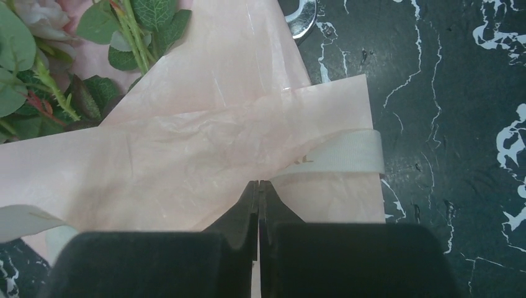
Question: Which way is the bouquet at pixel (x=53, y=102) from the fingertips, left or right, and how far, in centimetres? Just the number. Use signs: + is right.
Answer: -15.5

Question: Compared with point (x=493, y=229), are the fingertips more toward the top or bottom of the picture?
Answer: top

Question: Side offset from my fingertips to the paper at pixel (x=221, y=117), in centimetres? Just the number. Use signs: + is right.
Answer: -2.4

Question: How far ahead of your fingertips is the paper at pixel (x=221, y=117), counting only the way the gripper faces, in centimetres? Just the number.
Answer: 4.8

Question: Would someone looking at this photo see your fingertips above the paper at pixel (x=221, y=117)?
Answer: no

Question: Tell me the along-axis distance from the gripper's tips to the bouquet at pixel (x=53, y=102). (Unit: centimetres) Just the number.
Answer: 7.8

